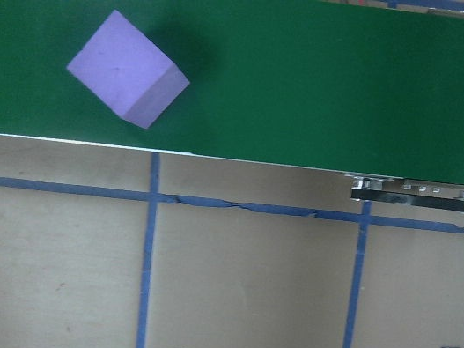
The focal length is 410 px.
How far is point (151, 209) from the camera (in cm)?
45.6
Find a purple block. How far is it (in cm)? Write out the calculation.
Position in the image: (120, 65)
Endpoints: (103, 100), (153, 44)
Apparent span = √((153 - 103)² + (100 - 44)²) = 75 px
True span ≈ 6.4 cm
Distance from the camera = focal length · true span / apparent span = 410 · 6.4 / 75 = 35.0 cm
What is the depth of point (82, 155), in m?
0.448
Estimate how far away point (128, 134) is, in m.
0.376
